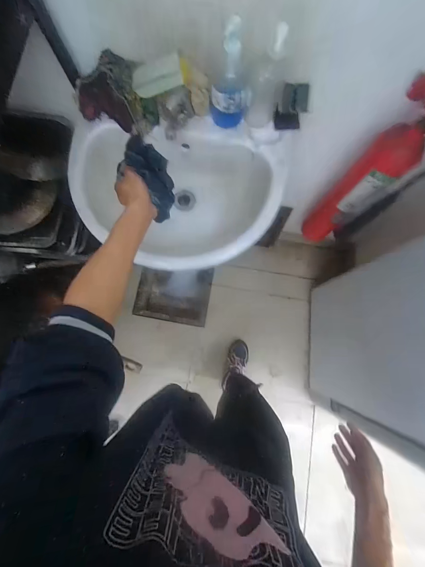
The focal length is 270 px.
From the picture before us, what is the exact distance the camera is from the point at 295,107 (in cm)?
59.0

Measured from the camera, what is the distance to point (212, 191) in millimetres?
778

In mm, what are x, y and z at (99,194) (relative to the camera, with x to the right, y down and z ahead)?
(-259, -204, 618)

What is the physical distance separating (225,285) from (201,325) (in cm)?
24.0

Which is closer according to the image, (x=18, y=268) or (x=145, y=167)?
(x=145, y=167)

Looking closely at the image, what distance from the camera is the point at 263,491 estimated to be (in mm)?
410

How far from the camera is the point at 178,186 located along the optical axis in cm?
76.2

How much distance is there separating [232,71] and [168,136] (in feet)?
0.57

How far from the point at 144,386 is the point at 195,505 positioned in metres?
0.94

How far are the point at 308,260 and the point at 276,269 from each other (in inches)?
6.41

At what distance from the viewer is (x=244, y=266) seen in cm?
138.7

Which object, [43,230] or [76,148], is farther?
[43,230]

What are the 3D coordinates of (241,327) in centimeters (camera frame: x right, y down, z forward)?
(14.7, 22.9, 138.7)

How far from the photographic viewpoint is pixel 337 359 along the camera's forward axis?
0.99 m

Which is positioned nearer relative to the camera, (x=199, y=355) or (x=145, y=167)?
(x=145, y=167)

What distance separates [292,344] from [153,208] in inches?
43.65

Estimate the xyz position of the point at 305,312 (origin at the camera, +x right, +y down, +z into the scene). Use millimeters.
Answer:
(469, 145, 1351)

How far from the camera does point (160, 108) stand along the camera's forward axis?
625 mm

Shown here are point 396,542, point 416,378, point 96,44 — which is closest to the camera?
point 96,44

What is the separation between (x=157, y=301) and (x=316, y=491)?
46.28 inches

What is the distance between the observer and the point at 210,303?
1.37 metres

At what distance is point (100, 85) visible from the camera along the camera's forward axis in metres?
0.59

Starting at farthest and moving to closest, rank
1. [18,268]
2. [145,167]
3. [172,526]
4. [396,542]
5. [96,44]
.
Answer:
[396,542] → [18,268] → [96,44] → [145,167] → [172,526]
